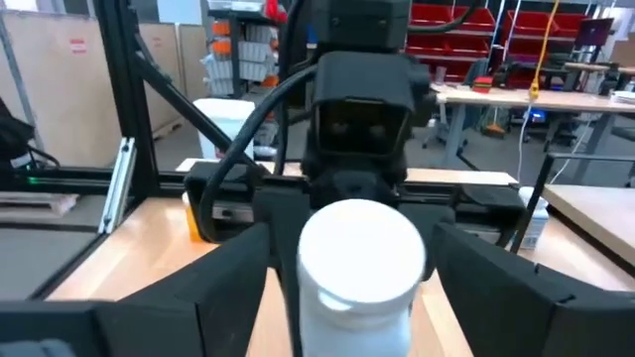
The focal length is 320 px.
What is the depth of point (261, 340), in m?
0.314
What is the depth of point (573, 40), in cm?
366.0
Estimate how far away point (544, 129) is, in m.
3.633
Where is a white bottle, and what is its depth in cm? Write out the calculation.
Location: (360, 248)
Endpoints: (299, 278), (420, 278)
Size in the image = 420 - 299 = 121 px
Physical size ≈ 3.3 cm
Distance from the camera = focal length * physical size / size in the image = 320 * 3.3 / 121 = 8.7 cm
